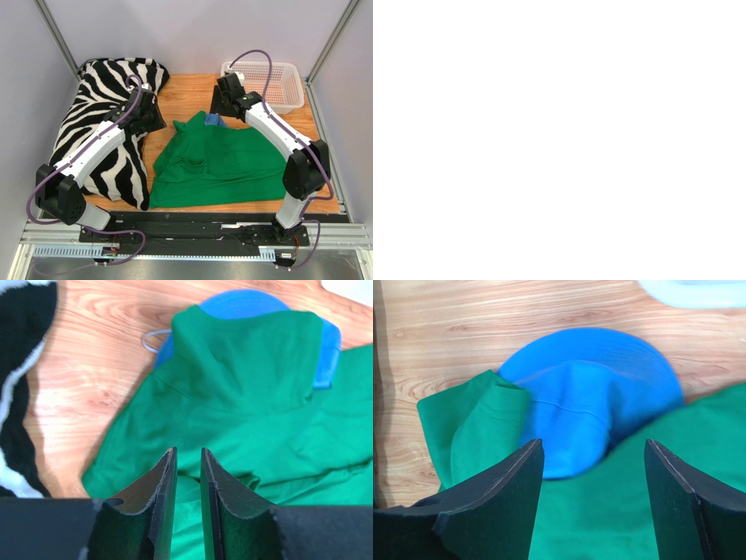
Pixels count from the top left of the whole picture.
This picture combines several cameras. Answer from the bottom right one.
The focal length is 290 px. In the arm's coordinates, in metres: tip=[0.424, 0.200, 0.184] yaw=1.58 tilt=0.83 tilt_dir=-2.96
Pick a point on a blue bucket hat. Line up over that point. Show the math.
Blue bucket hat: pixel (593, 393)
Spot straight below the gripper: (611, 429)
Error right in the image ≈ -0.013 m
Error up in the image ≈ 0.026 m
Image right, in the arm's axes = (cos(yaw), sin(yaw)) = (cos(1.58), sin(1.58)) = (-0.009, 1.000)
Image up, in the arm's axes = (-sin(yaw), cos(yaw)) = (-1.000, -0.009)
Move = error right × image right + error up × image up = -0.013 × (-0.009, 1.000) + 0.026 × (-1.000, -0.009) = (-0.026, -0.013) m
Target = tip + move = (0.424, 0.200) + (-0.026, -0.013) = (0.398, 0.187) m
Length of the move = √((-0.026)² + (-0.013)²) = 0.029 m
Already lined up (within 0.02 m)? 0.029 ≥ 0.02, so no
